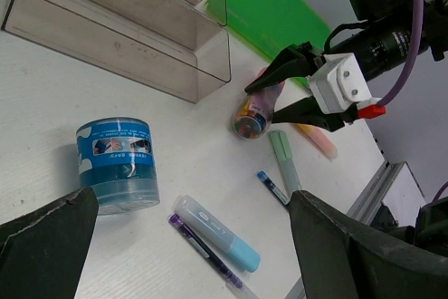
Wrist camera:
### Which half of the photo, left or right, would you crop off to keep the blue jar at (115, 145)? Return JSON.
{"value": "right"}

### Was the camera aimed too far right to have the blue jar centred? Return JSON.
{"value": "yes"}

